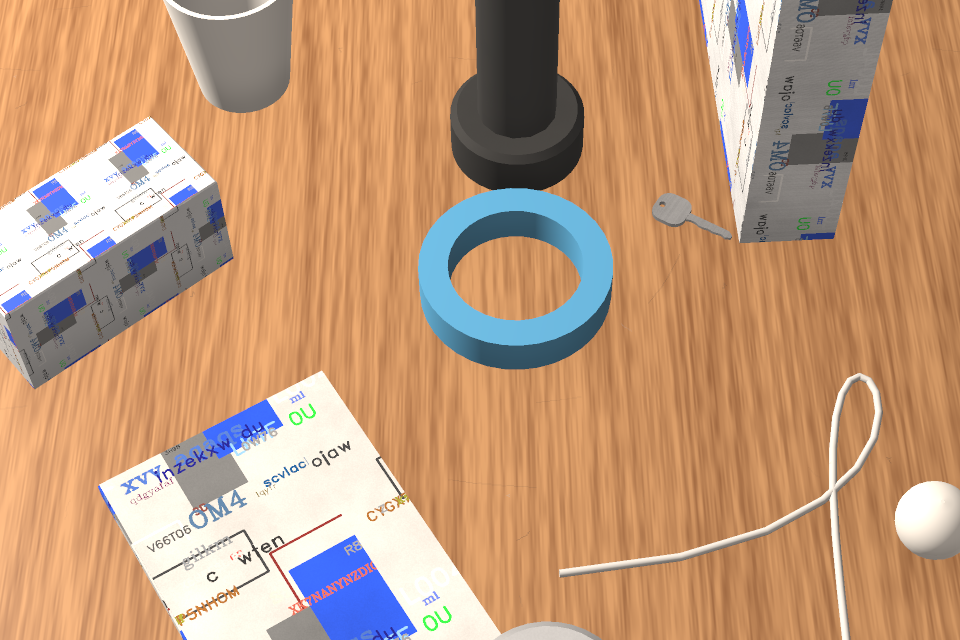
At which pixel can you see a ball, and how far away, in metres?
[930, 520], 0.878 metres

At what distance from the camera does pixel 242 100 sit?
1.073m

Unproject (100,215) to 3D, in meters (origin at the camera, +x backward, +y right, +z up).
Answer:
(-0.951, -0.204, 0.056)

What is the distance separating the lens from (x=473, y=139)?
1024mm

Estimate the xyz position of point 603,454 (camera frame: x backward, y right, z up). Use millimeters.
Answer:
(-944, 66, -72)

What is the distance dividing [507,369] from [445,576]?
0.446ft

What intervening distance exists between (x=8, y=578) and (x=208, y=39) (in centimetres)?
32.7

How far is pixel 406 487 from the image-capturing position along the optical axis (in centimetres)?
93.4

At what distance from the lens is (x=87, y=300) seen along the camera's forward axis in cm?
95.3

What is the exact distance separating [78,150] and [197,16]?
12.7 cm

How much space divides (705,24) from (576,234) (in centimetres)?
19.8

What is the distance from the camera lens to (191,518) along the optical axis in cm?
91.3

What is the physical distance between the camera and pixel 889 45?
110.9 centimetres

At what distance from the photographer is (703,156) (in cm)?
106.0

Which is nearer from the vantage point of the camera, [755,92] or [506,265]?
[755,92]

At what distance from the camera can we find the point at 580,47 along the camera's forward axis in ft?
3.648

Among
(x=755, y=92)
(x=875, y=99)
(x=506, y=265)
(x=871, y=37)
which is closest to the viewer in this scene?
(x=871, y=37)

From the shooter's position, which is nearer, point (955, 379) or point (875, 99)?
point (955, 379)
